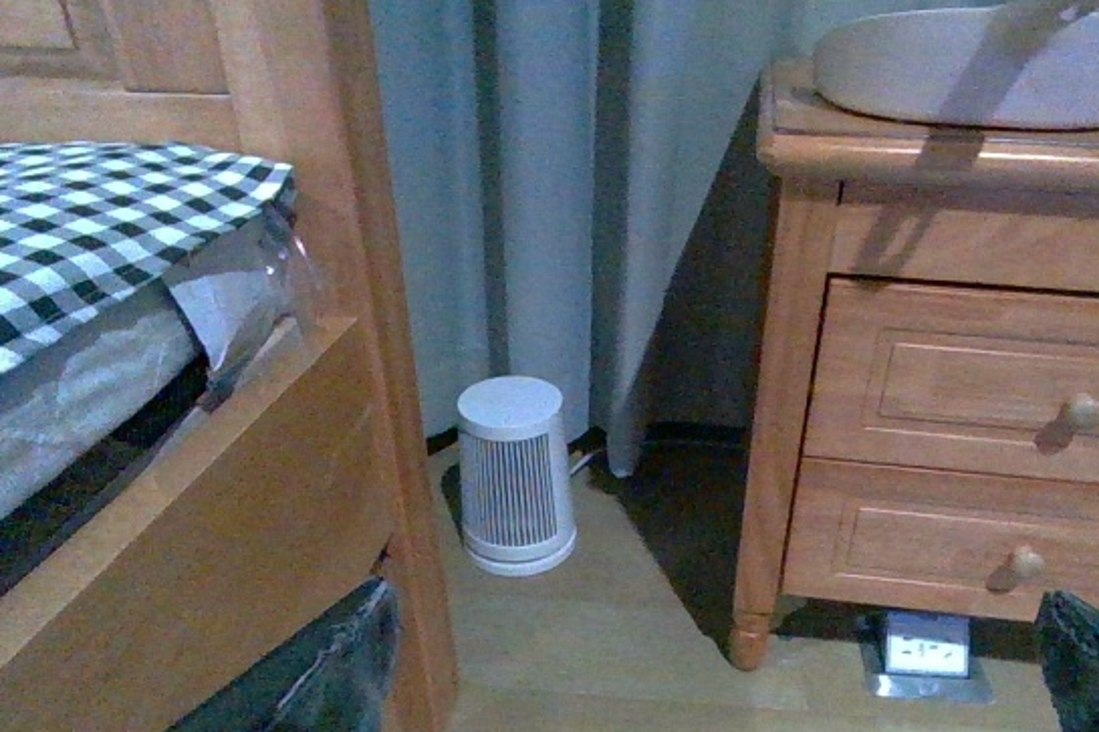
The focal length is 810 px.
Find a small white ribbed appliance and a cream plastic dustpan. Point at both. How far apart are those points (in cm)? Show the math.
Small white ribbed appliance: at (517, 505), depth: about 83.9 cm
Cream plastic dustpan: at (1033, 61), depth: about 47.2 cm
Gap in the image plane: about 46.4 cm
Depth gap = 83.9 - 47.2 = 36.7 cm
Total distance = sqrt(gap in the image plane^2 + depth gap^2) = sqrt(46.4^2 + 36.7^2) = 59.2 cm
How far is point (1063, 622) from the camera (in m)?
0.094
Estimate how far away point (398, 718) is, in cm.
67.1
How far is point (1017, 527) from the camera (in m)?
0.625
